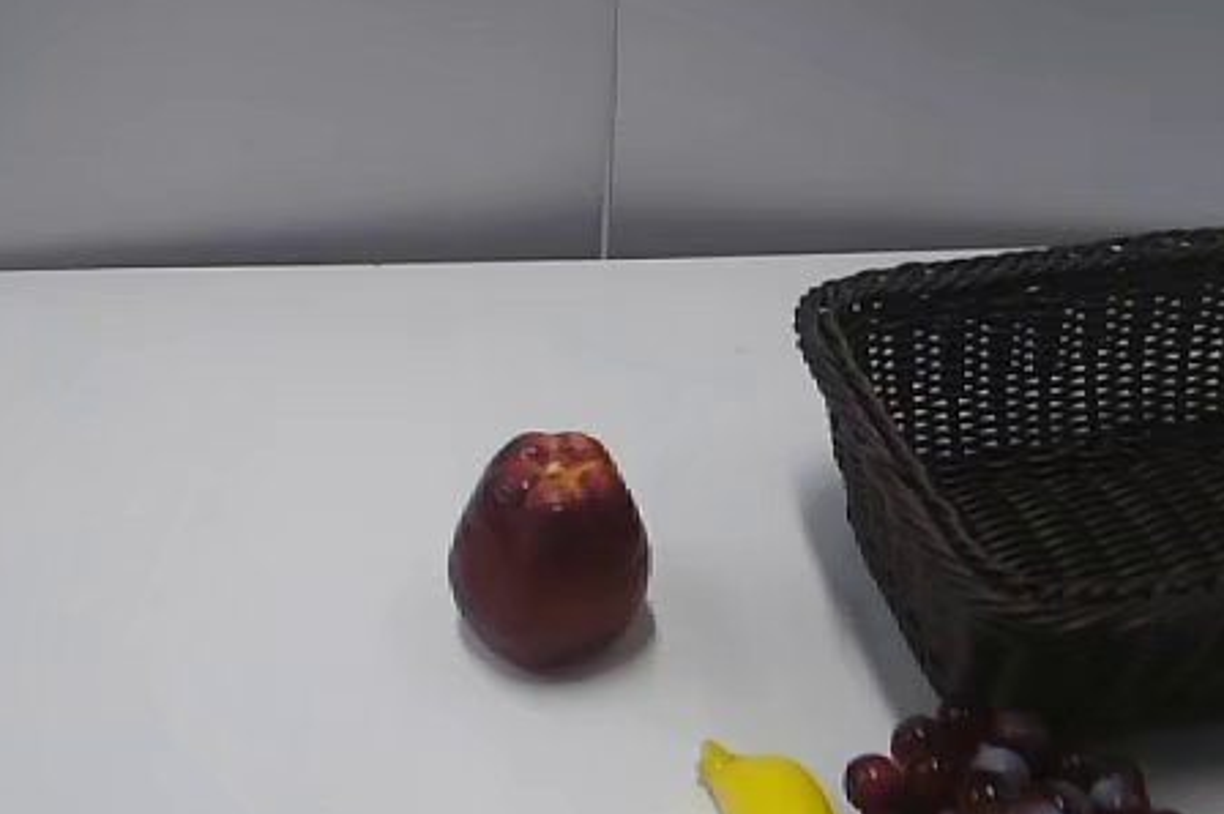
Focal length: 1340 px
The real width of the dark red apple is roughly 0.07 m.
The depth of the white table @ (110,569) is 0.53 m.
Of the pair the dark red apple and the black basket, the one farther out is the black basket.
